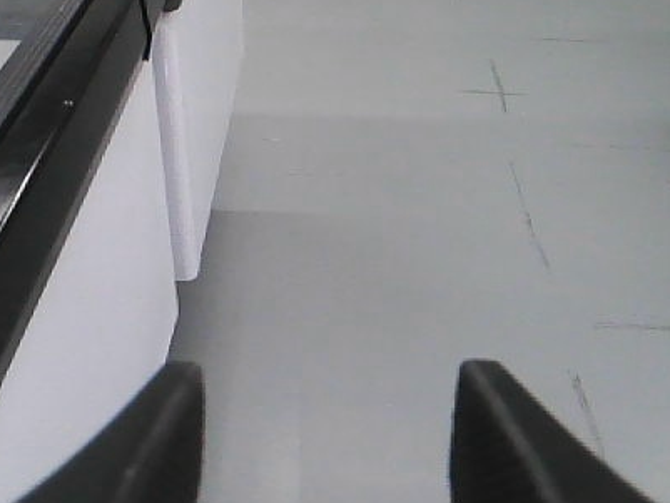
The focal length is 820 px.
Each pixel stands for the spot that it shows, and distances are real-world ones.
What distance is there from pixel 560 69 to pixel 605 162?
54.7 cm

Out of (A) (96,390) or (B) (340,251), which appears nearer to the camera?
(A) (96,390)

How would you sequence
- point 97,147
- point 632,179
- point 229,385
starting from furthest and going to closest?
1. point 632,179
2. point 229,385
3. point 97,147

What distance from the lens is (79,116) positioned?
61.7 centimetres

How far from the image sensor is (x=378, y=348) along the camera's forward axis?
61.66 inches

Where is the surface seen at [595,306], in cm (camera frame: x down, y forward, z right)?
(11.1, 168.3, 52.8)

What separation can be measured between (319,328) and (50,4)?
96.0 cm

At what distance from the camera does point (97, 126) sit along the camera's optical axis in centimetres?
66.2

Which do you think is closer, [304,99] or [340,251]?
[340,251]

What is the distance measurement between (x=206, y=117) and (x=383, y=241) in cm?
67.5

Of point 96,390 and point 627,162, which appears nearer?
point 96,390

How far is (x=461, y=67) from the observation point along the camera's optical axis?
2.533 metres

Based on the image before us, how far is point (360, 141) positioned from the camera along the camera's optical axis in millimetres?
2160

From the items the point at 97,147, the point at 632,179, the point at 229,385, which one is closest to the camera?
the point at 97,147

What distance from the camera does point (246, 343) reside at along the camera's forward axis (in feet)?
5.142

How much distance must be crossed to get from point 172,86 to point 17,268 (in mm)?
532

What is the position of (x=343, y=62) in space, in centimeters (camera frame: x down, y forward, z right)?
(-58.6, 252.7, 2.6)

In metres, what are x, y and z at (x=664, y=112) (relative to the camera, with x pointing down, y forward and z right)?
(-0.395, 2.337, 0.935)

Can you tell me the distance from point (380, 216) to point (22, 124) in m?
1.365

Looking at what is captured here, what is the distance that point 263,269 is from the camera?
1735 mm

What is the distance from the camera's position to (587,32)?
9.089 ft

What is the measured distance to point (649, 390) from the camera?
150.8 centimetres

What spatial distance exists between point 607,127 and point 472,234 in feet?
2.213
